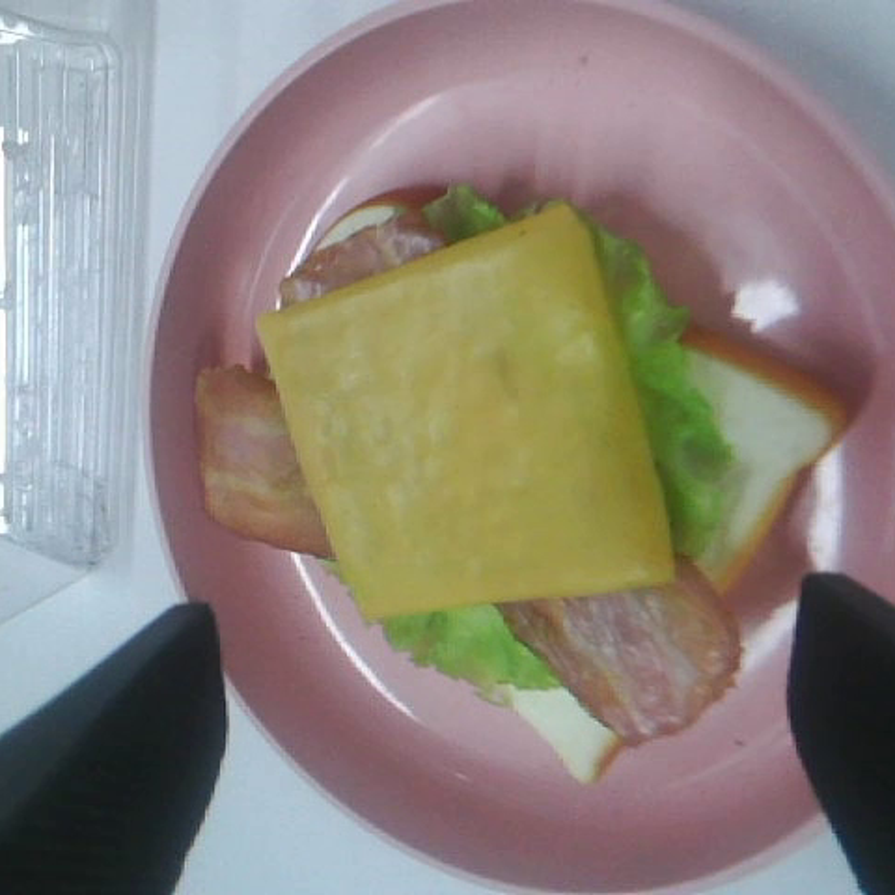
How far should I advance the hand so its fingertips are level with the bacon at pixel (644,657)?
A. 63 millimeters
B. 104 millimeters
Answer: A. 63 millimeters
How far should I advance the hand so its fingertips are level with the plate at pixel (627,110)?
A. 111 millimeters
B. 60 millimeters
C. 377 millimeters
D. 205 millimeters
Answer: A. 111 millimeters
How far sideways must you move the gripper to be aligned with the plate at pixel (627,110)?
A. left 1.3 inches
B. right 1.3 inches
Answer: B. right 1.3 inches
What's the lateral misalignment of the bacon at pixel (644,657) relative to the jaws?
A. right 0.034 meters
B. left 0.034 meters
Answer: A. right 0.034 meters
